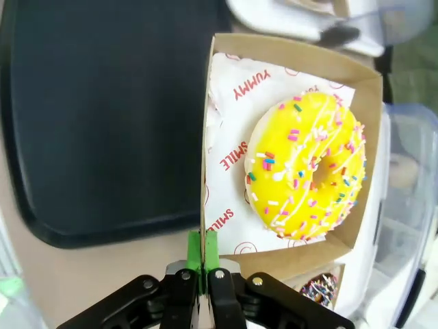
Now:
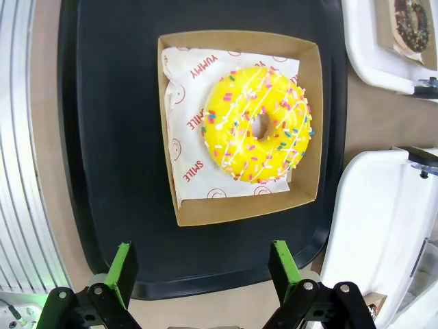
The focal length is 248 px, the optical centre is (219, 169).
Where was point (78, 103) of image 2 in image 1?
[14, 74]
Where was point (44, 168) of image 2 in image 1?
out of view
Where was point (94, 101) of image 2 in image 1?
[24, 71]
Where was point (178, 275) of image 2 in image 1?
[94, 223]
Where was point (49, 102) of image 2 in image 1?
out of view
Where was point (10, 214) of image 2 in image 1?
out of view
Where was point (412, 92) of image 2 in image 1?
[319, 40]
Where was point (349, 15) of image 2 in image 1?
out of view
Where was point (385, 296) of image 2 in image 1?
[342, 263]
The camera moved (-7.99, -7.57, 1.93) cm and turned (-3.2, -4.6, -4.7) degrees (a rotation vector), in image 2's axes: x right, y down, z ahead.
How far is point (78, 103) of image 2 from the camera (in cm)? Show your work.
Same point in image 1: (14, 74)
Lens distortion: too large to triangulate
Estimated depth ≈ 17.7 cm
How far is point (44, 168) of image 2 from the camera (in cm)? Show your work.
Same point in image 1: out of view, so can't triangulate
Estimated depth ≈ 17.8 cm
